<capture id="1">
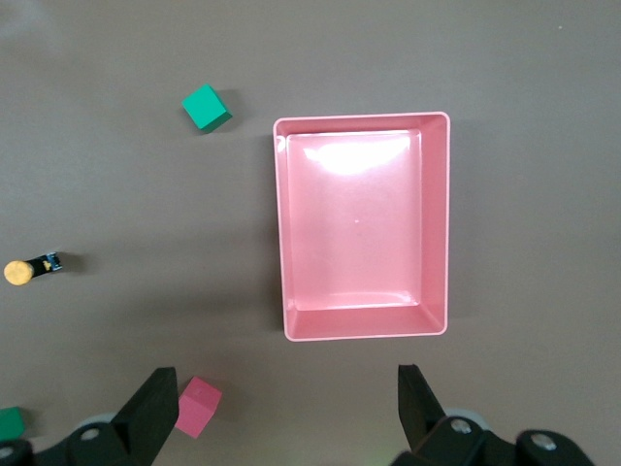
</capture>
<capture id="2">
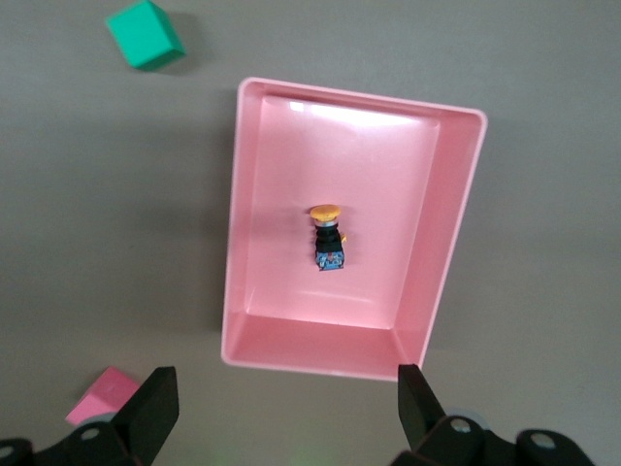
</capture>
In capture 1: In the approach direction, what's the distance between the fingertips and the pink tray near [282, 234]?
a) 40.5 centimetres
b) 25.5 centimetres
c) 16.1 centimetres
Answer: a
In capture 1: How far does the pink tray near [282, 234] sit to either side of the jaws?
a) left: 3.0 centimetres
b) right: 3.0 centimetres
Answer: a
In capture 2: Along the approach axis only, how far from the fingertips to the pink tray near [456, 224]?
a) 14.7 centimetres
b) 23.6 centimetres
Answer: b
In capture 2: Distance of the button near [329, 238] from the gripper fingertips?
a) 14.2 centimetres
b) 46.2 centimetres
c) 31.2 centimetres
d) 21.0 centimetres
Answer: c
